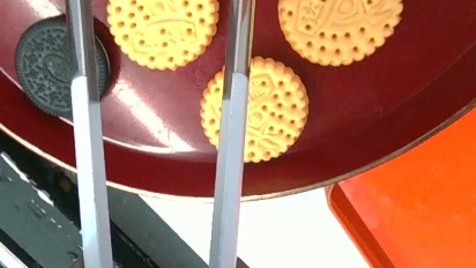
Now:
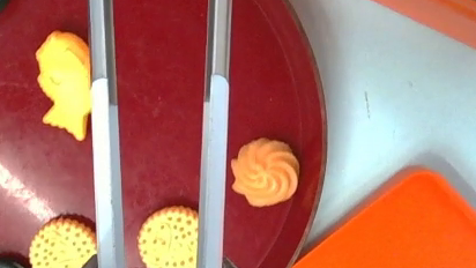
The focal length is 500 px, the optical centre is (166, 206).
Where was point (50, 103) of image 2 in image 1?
out of view
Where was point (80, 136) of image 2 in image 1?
out of view
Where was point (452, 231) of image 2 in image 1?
out of view
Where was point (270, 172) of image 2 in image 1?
out of view
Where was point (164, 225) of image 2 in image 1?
out of view
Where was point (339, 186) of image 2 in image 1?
out of view
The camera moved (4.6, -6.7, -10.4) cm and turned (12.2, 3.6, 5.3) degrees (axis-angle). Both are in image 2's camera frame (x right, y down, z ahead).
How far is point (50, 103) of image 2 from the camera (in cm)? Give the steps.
Same point in image 1: out of view, so can't triangulate
Depth ≈ 31.5 cm
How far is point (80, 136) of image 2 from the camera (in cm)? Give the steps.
Same point in image 1: out of view, so can't triangulate
Depth ≈ 31.1 cm
